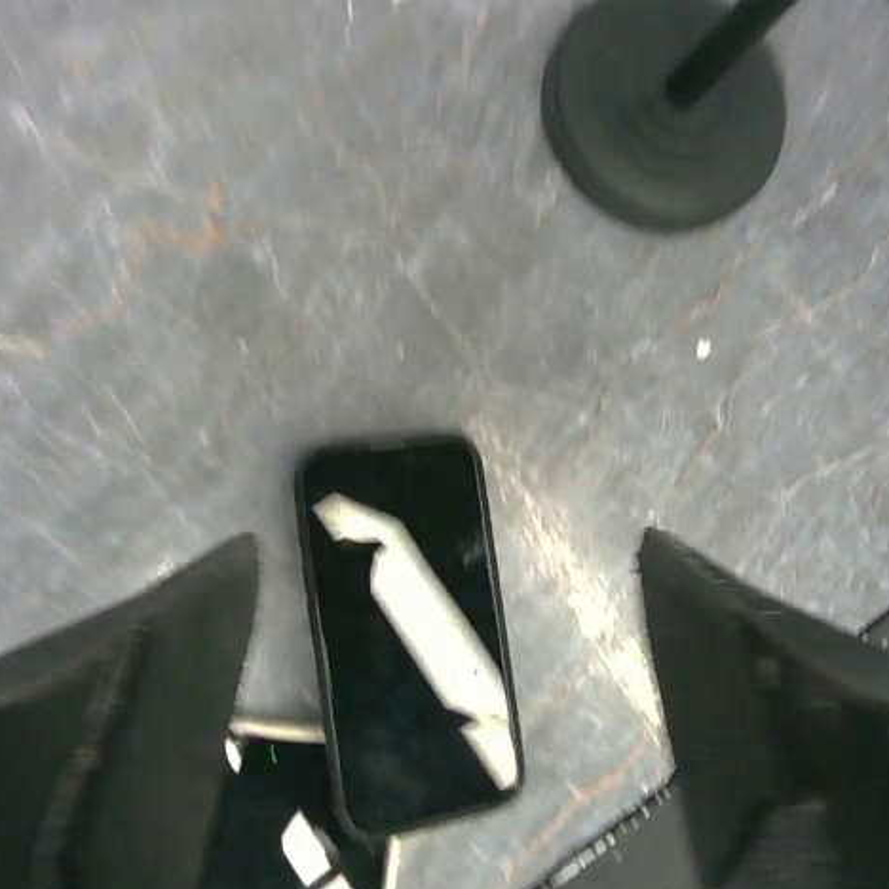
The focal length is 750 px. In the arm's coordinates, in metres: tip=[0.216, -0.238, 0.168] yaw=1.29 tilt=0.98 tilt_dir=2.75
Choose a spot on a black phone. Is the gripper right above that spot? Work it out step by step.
Black phone: pixel (405, 637)
Where the gripper would land: (389, 540)
Offset right in the image ≈ 0.007 m
Offset up in the image ≈ -0.038 m
Image right, in the arm's axes = (cos(yaw), sin(yaw)) = (cos(1.29), sin(1.29)) = (0.277, 0.961)
Image up, in the arm's axes = (-sin(yaw), cos(yaw)) = (-0.961, 0.277)
Move = offset right · image right + offset up · image up = 0.007 · (0.277, 0.961) + (-0.038) · (-0.961, 0.277) = (0.038, -0.004) m
New position = tip + move = (0.216, -0.238) + (0.038, -0.004) = (0.254, -0.242) m
Distance to move = √(0.038² + (-0.004)²) = 0.038 m
Lined up (within 0.02 m)? 0.038 ≥ 0.02, so no
